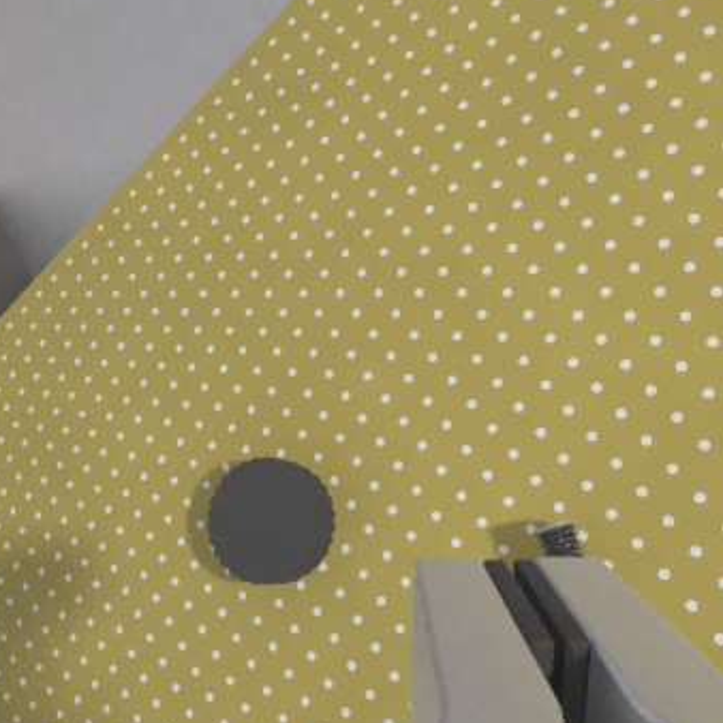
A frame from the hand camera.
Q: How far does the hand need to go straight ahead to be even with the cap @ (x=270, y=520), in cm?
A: 15.9 cm.
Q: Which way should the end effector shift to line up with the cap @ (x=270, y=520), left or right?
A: Left.
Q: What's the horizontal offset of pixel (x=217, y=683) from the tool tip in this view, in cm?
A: 4.8 cm left.
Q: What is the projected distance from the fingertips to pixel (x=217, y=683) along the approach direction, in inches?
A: 6.2 in.
